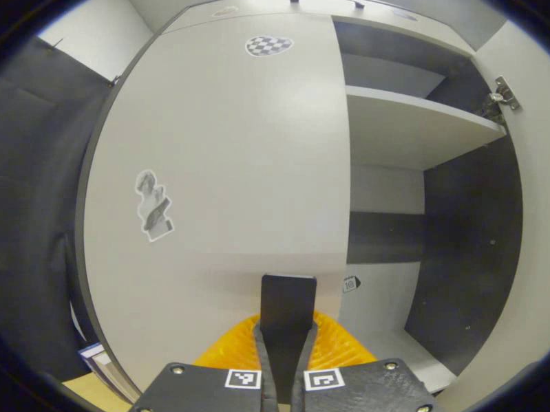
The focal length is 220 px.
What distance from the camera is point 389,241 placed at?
401 millimetres

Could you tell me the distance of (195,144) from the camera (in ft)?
0.533

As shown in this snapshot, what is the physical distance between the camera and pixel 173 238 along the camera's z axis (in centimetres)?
15.6

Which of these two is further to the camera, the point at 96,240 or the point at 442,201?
the point at 442,201

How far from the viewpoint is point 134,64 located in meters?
0.188

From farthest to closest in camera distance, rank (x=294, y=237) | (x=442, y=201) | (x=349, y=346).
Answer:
(x=442, y=201), (x=294, y=237), (x=349, y=346)

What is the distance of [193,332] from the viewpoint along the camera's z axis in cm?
14.8

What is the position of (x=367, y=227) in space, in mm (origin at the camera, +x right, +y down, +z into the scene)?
(182, 48, 407)

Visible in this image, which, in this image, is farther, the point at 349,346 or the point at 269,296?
the point at 269,296

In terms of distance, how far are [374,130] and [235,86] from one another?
197mm

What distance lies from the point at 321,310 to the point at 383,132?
0.870ft

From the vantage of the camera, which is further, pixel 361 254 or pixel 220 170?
pixel 361 254

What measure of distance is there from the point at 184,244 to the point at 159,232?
0.025 metres

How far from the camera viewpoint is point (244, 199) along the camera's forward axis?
155mm

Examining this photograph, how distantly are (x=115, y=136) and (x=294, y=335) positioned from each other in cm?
25.1

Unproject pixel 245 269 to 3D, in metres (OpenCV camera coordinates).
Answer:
(-0.021, 0.051, 0.150)

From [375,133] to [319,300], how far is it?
25.8 cm

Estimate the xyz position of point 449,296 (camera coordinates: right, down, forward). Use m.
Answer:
(0.316, 0.189, 0.272)

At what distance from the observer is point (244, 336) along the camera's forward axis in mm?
98

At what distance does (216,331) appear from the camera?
14.6 centimetres

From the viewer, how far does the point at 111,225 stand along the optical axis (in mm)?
163

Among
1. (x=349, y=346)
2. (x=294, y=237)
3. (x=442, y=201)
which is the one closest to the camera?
(x=349, y=346)

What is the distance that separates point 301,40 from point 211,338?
331mm
